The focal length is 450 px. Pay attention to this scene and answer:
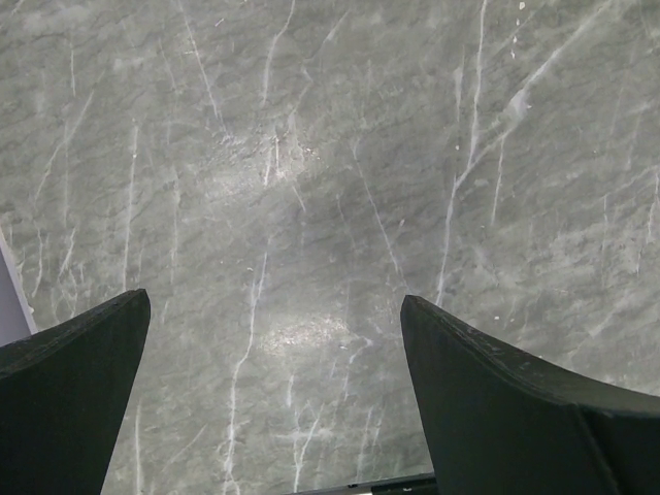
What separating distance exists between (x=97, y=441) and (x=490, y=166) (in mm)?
286

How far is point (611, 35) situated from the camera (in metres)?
0.298

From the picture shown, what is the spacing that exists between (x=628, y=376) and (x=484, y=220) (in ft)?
0.523

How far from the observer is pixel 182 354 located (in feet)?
1.125

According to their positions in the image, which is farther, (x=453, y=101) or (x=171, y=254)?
(x=171, y=254)

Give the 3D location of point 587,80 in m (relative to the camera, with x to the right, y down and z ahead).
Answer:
(0.167, -0.108, 0.303)

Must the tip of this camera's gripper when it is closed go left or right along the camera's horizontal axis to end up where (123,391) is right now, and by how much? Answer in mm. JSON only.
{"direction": "left", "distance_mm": 41}

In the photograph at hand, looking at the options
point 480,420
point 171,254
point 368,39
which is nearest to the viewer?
point 480,420

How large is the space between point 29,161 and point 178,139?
0.119 meters

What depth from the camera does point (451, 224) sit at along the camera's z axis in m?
0.322

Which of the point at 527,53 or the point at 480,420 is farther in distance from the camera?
the point at 527,53

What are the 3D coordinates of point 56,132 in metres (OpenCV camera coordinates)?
(-0.203, -0.085, 0.312)

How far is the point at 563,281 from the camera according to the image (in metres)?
0.328

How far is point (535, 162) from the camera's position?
31.3 cm

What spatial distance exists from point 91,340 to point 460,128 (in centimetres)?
27.3

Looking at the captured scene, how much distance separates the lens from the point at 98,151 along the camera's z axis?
31.4cm

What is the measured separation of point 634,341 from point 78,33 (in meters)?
0.454

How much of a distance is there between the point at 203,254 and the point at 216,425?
142mm

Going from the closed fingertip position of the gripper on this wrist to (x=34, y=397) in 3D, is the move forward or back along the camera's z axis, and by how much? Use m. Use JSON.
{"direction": "back", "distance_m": 0.068}

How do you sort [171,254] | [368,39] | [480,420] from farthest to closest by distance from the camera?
[171,254] > [368,39] > [480,420]

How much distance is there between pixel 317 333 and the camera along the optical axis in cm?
33.8

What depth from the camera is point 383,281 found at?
1.082 ft

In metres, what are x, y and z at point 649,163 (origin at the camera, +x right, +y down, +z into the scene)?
(0.211, -0.056, 0.313)

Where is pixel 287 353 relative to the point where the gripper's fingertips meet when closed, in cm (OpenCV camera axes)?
(-1.4, 6.3, 19.3)

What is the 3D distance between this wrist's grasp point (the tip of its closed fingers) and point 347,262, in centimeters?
18.2

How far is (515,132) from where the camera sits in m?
0.310
